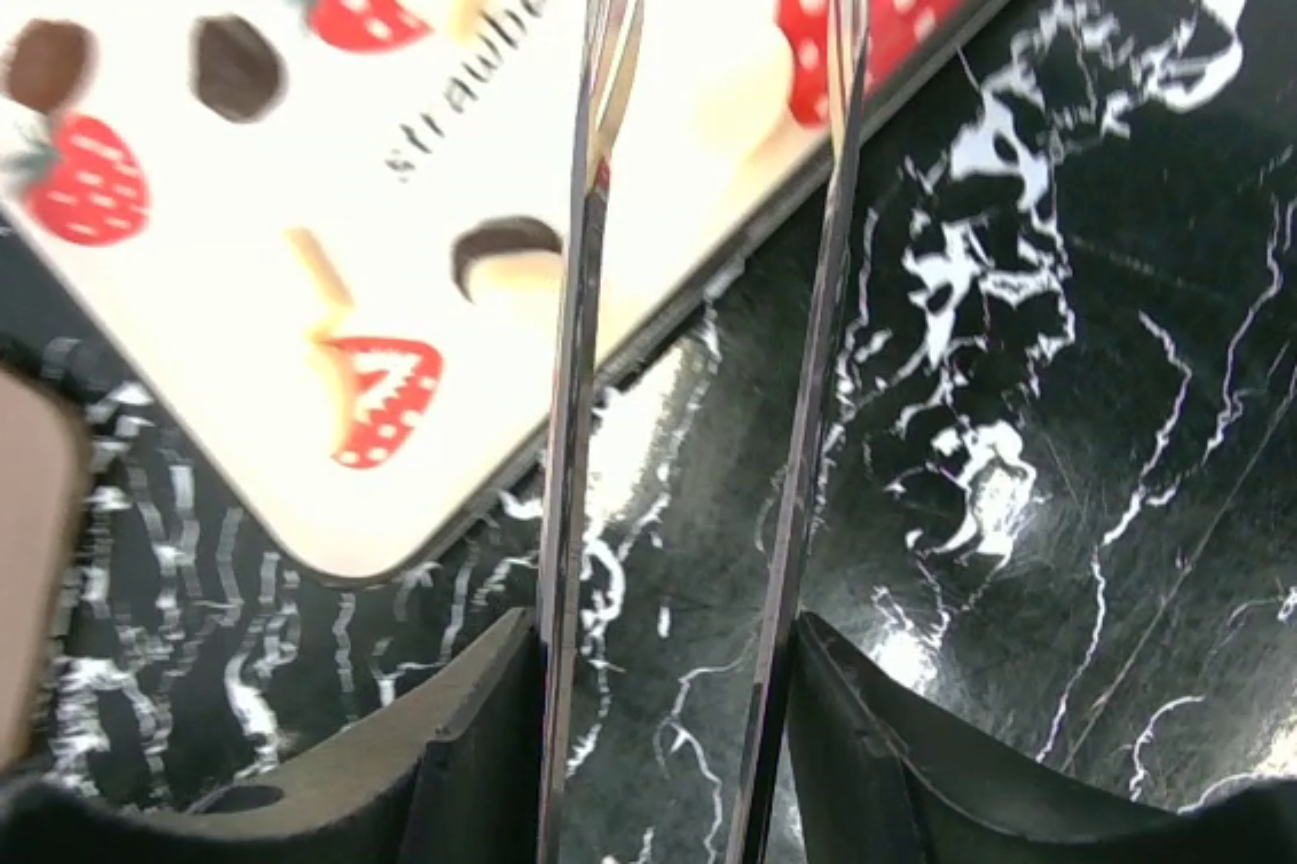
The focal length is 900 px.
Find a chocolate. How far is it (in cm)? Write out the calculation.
Location: (237, 67)
Edges: (239, 19), (239, 122)
Span in pixels = 122 - 19 = 103 px
True span ≈ 3.3 cm
Distance = focal length · true span / span in pixels = 900 · 3.3 / 103 = 28.8 cm
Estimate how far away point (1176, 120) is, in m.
0.234
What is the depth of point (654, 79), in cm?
26.6
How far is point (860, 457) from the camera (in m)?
0.273
